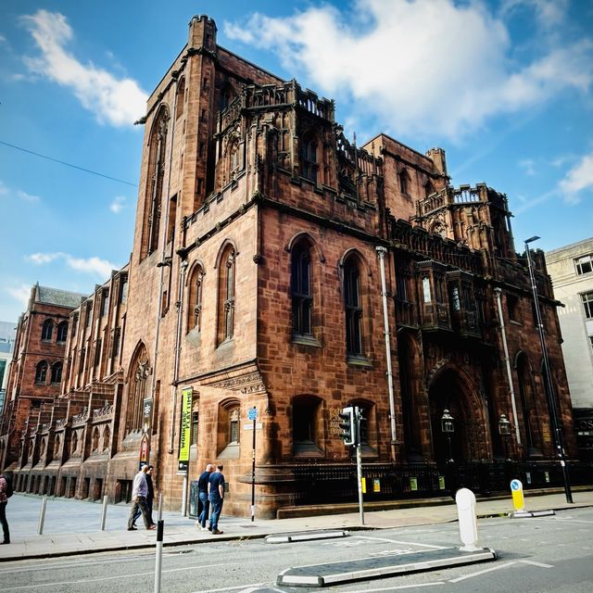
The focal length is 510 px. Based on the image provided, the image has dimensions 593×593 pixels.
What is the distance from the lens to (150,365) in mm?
26156

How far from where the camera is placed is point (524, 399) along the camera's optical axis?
27.5m

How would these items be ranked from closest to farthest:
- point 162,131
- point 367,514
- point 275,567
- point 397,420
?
point 275,567
point 367,514
point 397,420
point 162,131

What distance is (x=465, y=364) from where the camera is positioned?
24.2m

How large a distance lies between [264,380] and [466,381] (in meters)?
11.8

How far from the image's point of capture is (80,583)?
287 inches

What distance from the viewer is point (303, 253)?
66.2 feet

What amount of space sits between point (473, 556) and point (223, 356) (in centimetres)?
1249

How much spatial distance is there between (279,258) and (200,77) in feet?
51.2

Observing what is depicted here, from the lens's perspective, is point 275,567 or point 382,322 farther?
point 382,322

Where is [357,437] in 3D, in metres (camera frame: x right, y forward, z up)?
(1.70, 14.20, -3.95)

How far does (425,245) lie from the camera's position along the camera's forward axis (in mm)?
25438

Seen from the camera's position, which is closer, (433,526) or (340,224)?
(433,526)

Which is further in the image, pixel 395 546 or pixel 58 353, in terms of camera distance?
pixel 58 353

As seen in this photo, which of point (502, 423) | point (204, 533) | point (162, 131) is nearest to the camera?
point (204, 533)

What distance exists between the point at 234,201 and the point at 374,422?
33.8ft

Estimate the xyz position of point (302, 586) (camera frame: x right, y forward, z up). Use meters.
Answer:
(0.08, 6.49, -3.71)

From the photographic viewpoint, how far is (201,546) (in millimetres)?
10945

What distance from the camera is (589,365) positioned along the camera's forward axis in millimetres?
37531

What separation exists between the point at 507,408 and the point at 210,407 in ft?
50.2

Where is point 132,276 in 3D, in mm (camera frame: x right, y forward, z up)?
(-10427, 32219, 1263)

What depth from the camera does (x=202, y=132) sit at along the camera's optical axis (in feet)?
90.6

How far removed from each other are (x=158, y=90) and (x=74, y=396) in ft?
75.9
